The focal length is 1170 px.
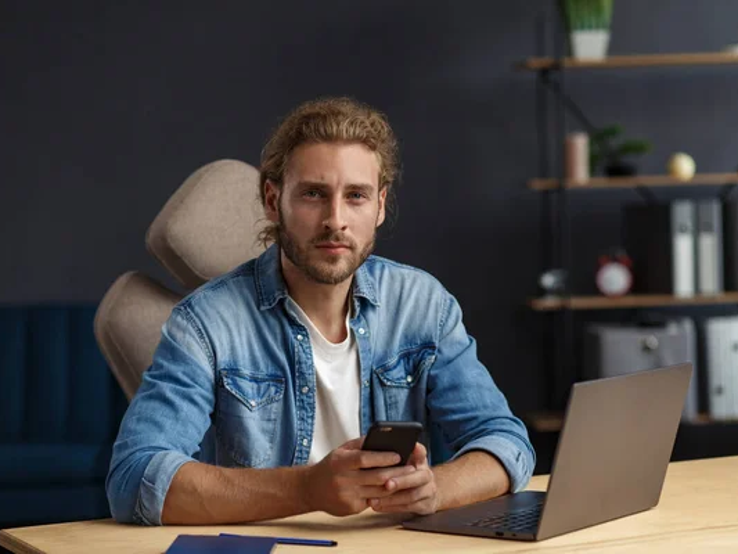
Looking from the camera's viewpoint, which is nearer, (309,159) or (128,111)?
(309,159)

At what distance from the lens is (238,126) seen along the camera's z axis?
4.72 meters

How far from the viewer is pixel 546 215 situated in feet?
15.6

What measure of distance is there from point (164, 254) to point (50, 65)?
254 centimetres

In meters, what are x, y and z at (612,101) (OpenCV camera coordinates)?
(0.99, -0.71, 4.78)

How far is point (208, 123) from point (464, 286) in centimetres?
123

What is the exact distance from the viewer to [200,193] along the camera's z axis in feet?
7.91

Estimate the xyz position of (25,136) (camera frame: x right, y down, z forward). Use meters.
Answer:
(-1.37, -0.56, 4.65)

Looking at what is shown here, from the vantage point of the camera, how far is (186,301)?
189 centimetres

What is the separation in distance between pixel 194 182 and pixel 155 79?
7.77 feet

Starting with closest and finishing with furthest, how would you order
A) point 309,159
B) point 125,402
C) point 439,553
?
1. point 439,553
2. point 309,159
3. point 125,402

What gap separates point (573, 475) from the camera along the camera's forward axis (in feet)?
4.59

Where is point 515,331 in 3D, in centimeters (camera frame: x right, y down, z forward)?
(60, 22, 478)

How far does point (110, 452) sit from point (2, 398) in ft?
2.06

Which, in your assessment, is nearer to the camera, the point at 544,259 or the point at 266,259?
the point at 266,259

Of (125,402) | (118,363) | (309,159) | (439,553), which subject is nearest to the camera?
(439,553)

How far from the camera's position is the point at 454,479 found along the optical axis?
1.66m

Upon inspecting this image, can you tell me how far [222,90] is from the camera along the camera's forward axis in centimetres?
472

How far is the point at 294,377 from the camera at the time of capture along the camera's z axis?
1934 mm

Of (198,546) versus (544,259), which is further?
(544,259)

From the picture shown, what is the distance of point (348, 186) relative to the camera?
1.88 metres

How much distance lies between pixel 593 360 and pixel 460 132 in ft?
3.55

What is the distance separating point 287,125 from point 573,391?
850 mm
